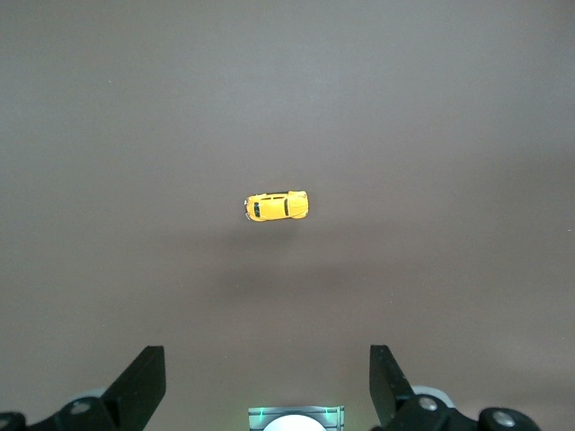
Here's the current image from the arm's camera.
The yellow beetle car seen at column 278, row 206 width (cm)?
4.7 centimetres
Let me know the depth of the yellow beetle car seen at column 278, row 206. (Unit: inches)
22.9 inches
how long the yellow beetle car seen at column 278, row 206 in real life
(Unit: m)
0.106 metres
